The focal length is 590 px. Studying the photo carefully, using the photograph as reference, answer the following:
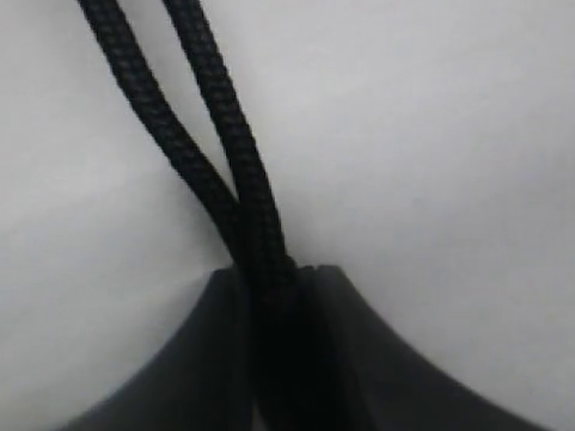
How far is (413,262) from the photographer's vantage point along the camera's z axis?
0.135 metres

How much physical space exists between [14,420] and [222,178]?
0.227 ft

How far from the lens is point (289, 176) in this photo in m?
0.134

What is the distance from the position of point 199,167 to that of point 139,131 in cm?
2.3

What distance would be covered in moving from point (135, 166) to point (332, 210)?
0.151 feet

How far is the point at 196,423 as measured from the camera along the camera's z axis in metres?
0.065

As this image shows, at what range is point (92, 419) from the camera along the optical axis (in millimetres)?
67

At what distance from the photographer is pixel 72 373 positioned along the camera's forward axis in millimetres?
131

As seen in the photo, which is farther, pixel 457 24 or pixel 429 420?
pixel 457 24

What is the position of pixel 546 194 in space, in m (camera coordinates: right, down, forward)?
(0.060, -0.005, 0.137)

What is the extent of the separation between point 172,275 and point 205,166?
2.8 centimetres

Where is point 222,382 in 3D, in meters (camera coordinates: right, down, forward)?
(-0.008, 0.021, 0.077)

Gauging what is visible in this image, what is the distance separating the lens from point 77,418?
0.430 feet

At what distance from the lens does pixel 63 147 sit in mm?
132

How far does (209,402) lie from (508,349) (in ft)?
0.290

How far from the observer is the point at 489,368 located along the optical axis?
136 millimetres

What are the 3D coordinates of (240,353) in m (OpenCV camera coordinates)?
(-0.007, 0.021, 0.091)

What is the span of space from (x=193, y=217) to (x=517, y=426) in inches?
3.40

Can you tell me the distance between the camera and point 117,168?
0.434 ft

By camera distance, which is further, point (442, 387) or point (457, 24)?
point (457, 24)

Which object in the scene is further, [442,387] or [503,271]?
[503,271]
